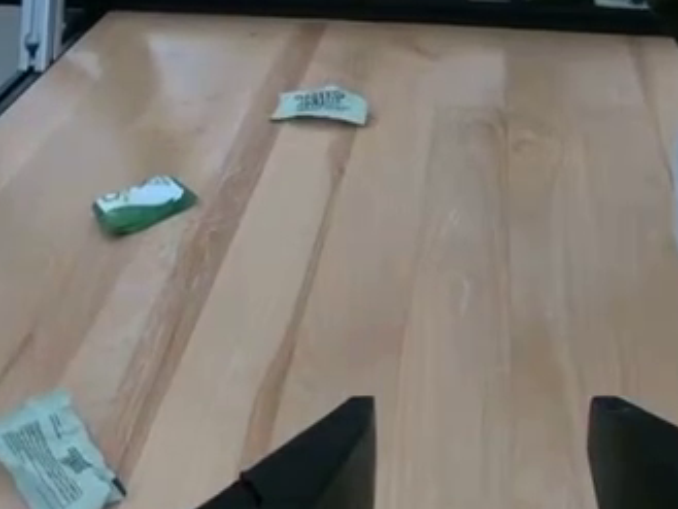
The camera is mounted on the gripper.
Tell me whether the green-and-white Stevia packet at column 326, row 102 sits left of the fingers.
Yes.
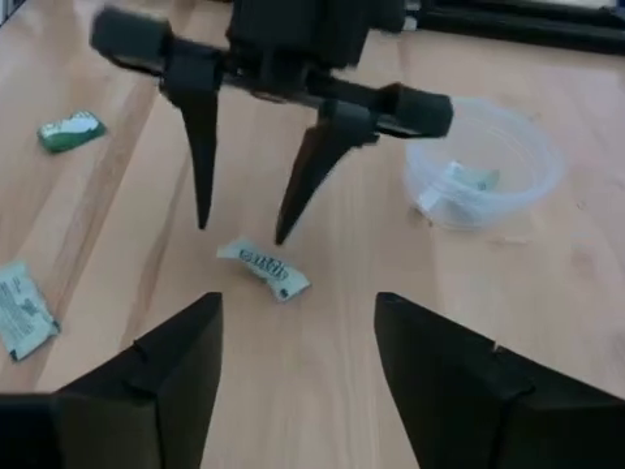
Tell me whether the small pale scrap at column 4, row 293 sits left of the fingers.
Yes.
